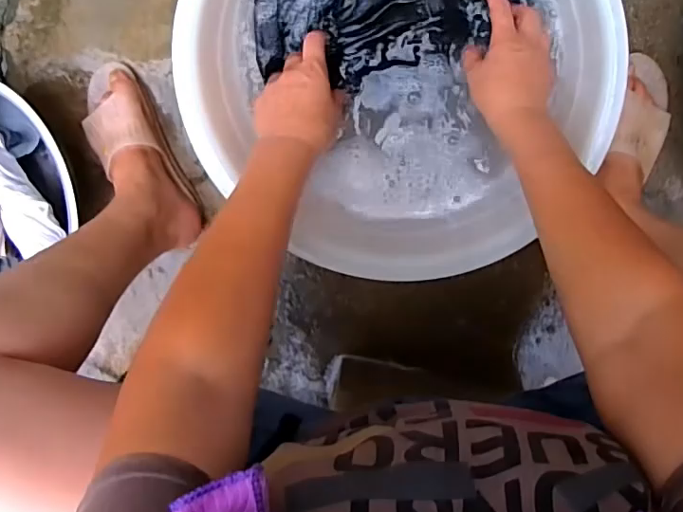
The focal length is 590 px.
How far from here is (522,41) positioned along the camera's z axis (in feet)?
1.608

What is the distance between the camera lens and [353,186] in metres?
0.582

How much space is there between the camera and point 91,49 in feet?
2.276

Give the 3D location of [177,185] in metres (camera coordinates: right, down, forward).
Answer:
(-0.200, -0.083, 0.690)

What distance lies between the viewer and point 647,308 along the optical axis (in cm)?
32.6

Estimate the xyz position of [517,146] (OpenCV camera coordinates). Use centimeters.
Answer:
(13.7, -8.4, 43.9)

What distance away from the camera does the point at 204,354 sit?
34.9cm

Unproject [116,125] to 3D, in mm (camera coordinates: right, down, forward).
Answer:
(-273, -154, 663)

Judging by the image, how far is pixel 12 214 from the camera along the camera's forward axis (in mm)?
663

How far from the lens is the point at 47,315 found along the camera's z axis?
0.440m

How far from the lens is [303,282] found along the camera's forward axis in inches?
29.30

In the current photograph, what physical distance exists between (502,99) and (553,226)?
0.131 meters

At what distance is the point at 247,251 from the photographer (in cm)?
40.1
